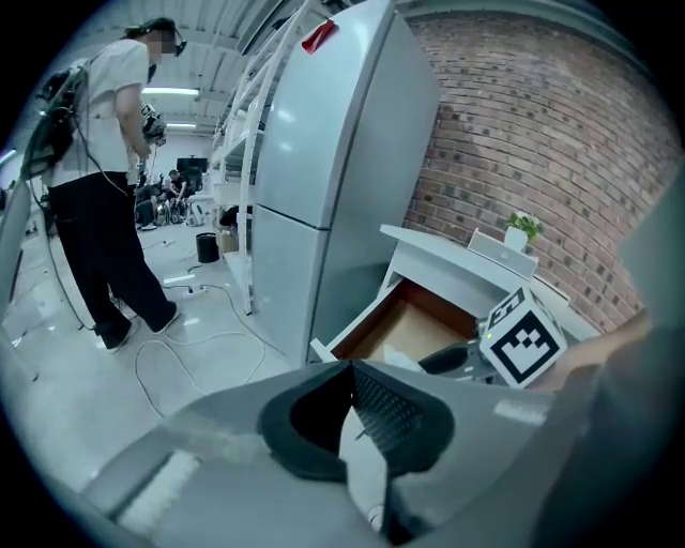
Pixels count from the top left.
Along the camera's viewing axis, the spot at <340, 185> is thirty-eight centimetres out.
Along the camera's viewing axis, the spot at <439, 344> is thirty-six centimetres out.
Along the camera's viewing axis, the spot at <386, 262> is eighty-four centimetres out.
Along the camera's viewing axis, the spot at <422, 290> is forty-one centimetres out.
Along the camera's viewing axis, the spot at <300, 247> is forty-five centimetres out.
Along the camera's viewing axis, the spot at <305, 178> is thirty-eight centimetres out.
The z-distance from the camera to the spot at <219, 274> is one hundred sixteen centimetres.
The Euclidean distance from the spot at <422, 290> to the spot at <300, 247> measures thirty-six centimetres.
